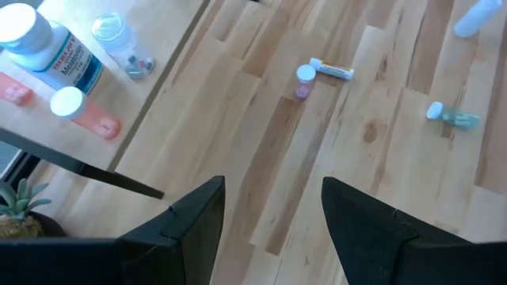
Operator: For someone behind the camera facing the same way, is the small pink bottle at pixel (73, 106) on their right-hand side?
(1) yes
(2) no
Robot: 2
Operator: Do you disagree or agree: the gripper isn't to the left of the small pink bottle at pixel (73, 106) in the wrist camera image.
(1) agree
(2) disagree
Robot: 1
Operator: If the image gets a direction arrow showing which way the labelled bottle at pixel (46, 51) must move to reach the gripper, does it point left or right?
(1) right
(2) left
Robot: 1
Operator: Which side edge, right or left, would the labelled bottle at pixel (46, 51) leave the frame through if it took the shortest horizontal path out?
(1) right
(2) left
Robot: 2
